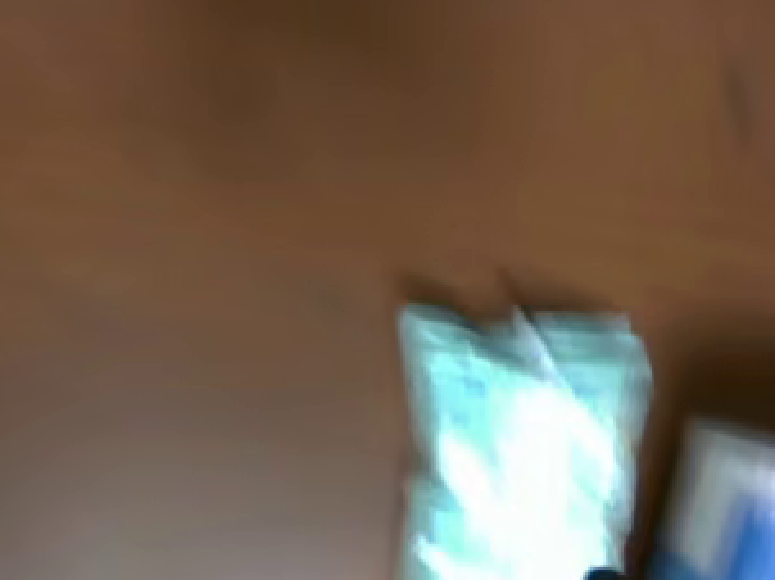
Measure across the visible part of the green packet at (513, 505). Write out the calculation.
True size ≈ 8.8 cm
Edges: (409, 500), (630, 512)
Apparent size = √((630 - 409)² + (512 - 500)²) = 221 px
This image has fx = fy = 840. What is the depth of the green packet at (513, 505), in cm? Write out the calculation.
Distance = focal length · true size / apparent size = 840 · 8.8 / 221 = 33.4 cm
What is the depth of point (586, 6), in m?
0.333
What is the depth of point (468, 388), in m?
0.310
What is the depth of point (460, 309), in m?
0.326
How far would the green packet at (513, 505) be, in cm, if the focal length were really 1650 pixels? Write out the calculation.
Distance = focal length · true size / apparent size = 1650 · 8.8 / 221 = 65.7 cm
